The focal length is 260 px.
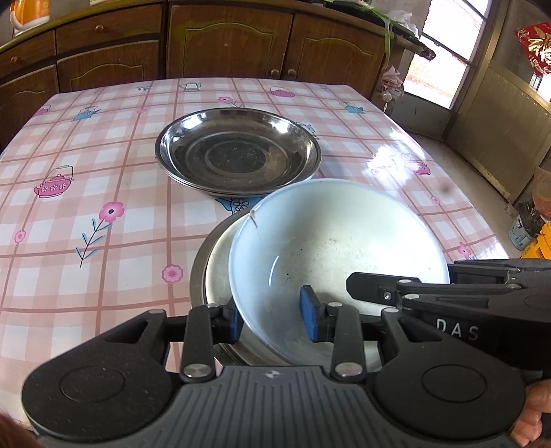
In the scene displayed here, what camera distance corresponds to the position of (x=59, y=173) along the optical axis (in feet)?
0.86

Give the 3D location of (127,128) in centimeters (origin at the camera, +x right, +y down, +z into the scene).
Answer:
(-24.4, -17.6, 34.9)

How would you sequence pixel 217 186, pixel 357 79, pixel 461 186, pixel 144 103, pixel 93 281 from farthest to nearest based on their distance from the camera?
1. pixel 461 186
2. pixel 357 79
3. pixel 144 103
4. pixel 217 186
5. pixel 93 281

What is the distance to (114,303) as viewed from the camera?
0.597ft

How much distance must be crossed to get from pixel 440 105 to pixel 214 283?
2.40 meters

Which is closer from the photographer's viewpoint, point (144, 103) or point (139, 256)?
point (139, 256)

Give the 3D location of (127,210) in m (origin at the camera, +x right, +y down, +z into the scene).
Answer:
(-0.160, -0.027, 0.248)

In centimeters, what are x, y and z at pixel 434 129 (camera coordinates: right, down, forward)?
(142.7, -94.8, 183.3)

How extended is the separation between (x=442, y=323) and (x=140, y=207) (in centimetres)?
28.3

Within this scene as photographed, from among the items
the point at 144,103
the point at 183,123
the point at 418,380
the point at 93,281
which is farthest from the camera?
the point at 144,103

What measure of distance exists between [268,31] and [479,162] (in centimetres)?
208.3

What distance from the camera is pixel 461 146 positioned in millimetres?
1760

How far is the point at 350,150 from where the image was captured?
408mm

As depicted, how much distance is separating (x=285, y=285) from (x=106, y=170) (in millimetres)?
284

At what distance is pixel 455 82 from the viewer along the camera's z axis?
4.947 ft

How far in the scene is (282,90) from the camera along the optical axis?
55.4cm

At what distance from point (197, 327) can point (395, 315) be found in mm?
73

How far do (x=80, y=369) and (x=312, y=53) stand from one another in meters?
0.92

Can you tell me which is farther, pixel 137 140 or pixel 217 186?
pixel 137 140

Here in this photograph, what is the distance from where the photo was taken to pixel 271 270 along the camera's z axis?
0.16 metres

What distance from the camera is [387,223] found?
0.17 meters

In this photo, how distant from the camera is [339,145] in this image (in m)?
0.41

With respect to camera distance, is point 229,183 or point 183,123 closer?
point 229,183
